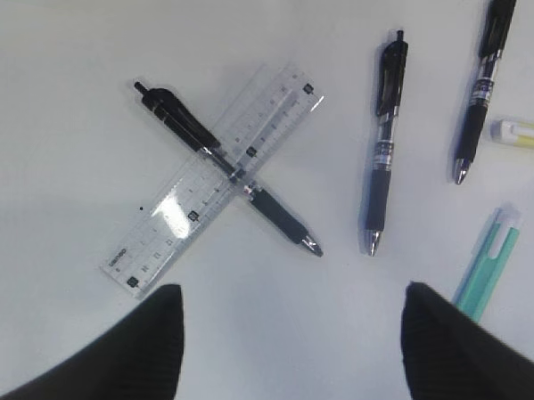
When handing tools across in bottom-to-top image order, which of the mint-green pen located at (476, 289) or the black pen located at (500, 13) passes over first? the mint-green pen
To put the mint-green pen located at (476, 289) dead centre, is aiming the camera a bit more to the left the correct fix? no
